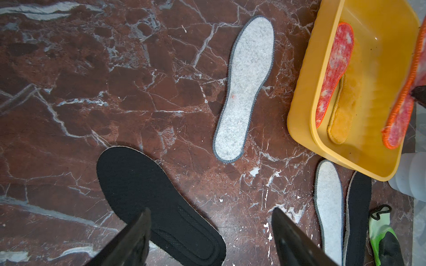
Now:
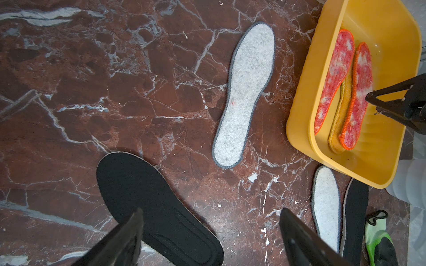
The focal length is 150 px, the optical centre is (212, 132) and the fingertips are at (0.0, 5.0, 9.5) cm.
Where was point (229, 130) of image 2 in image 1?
[229, 124]
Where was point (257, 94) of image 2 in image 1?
[257, 88]
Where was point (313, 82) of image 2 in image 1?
[313, 75]
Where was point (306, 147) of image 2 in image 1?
[308, 139]
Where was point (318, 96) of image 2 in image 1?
[318, 90]
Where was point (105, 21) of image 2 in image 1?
[104, 15]
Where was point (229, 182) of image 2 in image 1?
[231, 176]
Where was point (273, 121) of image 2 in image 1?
[274, 115]
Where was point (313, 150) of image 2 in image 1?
[315, 143]
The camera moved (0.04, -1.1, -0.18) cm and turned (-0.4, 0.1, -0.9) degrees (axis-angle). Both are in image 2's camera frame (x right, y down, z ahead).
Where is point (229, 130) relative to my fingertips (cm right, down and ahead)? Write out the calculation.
Same point in image 1: (229, 124)
Lens distortion: small
With the camera's turn undone = (229, 124) rotated by (0.4, -0.1, 0.9) degrees = (229, 123)
Shift in y = 123 − 130 = -7 px, too small to triangulate
Depth ≈ 25.7 cm
Right of the camera = (x − centre x) × depth / focal length = (229 − 212) × 25.7 / 150 = 2.9 cm
Down from the camera = (y − centre y) × depth / focal length = (130 − 132) × 25.7 / 150 = -0.3 cm
From the fingertips = (right, down, depth) − fingertips = (2.9, -0.3, 25.7) − (0.0, 5.0, 9.5) = (2.9, -5.3, 16.2) cm
Would the fingertips close on that exact spot? no
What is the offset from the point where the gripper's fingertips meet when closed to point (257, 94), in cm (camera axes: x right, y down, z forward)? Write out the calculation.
Same point in image 1: (257, 88)
Lens distortion: small
With the camera's turn undone = (257, 88) rotated by (0.4, -0.1, 0.9) degrees = (258, 88)
Shift in y = 88 − 94 = -6 px, too small to triangulate
Depth ≈ 27.2 cm
Right of the camera ≈ 8.1 cm
Down from the camera ≈ -6.4 cm
From the fingertips = (right, down, depth) − fingertips = (8.1, -6.4, 27.2) − (0.0, 5.0, 9.5) = (8.1, -11.4, 17.7) cm
Would the fingertips close on that exact spot? no
